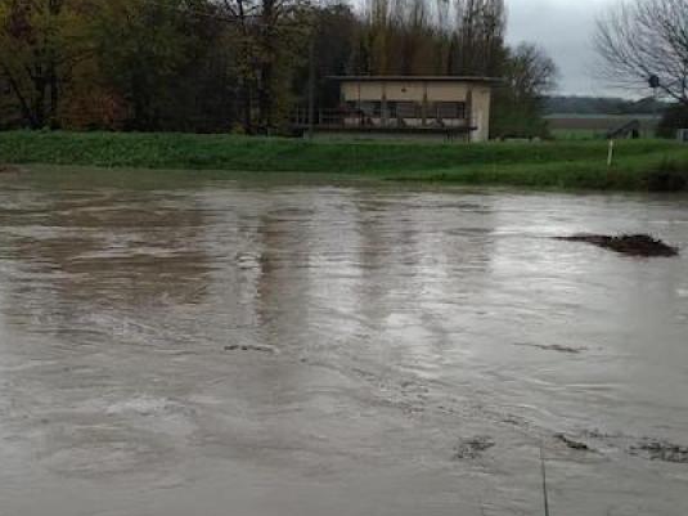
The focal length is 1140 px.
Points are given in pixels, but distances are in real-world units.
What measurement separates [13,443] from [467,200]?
25693 millimetres

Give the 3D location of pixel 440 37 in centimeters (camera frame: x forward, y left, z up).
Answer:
(7906, -637, 1480)

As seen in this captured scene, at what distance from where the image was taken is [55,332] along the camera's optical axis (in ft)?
34.1

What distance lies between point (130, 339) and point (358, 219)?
47.5 feet

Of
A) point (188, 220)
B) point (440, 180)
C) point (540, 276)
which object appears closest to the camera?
point (540, 276)

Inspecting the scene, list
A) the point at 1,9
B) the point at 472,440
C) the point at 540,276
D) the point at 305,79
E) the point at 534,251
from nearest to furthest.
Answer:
the point at 472,440, the point at 540,276, the point at 534,251, the point at 1,9, the point at 305,79

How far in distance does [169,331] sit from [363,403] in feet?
10.1

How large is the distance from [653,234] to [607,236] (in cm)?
166

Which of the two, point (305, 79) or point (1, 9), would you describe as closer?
point (1, 9)

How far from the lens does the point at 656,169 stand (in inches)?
1457

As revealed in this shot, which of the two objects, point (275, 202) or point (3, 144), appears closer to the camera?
point (275, 202)

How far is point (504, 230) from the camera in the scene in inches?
884

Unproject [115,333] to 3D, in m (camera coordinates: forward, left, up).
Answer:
(10.45, 2.14, -0.70)

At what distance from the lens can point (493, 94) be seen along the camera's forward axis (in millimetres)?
73279

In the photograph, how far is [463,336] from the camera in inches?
430

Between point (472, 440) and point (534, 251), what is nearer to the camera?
point (472, 440)

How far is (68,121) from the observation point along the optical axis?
200 feet

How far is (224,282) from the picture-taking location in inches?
555

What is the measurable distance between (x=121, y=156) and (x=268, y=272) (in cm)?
3570

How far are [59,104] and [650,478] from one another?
5835 cm

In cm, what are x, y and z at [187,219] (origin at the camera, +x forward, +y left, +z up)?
(2354, 327, 80)

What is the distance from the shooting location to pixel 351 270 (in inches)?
614

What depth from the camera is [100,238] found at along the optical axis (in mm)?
19197
